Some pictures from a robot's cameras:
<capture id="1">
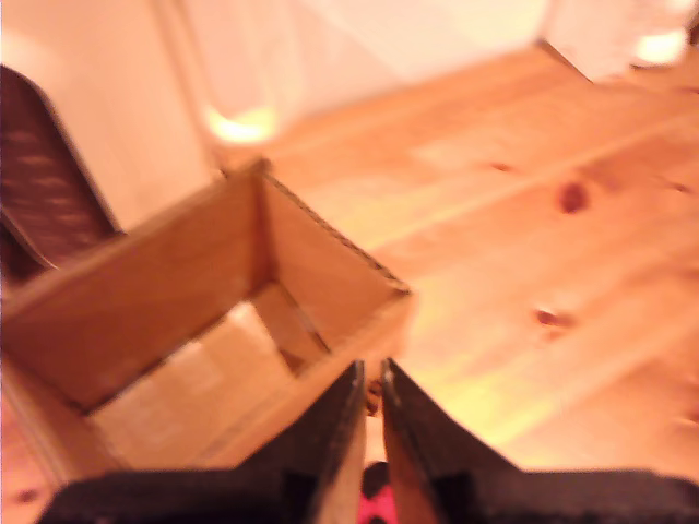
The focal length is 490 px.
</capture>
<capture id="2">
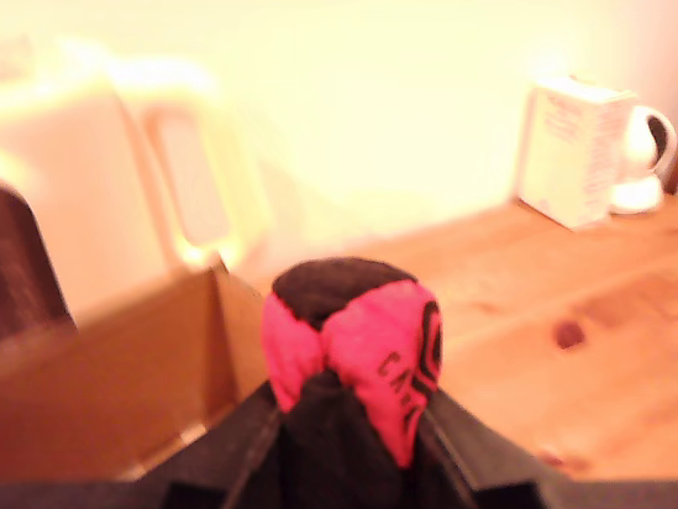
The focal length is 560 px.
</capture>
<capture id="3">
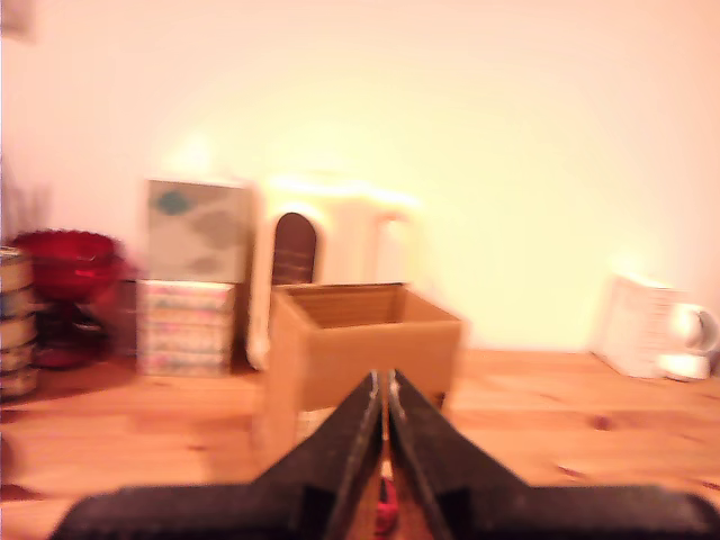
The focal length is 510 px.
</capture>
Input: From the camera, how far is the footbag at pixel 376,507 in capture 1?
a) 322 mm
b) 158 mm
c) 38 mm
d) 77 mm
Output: a
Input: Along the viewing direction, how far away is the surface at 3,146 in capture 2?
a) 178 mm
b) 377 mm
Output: b
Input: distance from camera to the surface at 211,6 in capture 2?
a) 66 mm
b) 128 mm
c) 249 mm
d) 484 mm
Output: d
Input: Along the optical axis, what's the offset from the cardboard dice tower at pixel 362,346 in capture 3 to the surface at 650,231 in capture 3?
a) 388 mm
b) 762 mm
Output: a
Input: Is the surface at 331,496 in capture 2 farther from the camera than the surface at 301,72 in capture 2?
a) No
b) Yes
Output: a
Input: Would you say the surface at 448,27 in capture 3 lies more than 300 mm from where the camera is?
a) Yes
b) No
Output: a
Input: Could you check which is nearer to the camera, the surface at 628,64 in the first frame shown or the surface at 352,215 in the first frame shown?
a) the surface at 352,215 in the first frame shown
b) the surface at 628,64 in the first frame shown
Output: a
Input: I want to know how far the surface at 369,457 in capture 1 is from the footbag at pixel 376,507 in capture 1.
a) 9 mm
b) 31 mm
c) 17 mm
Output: b
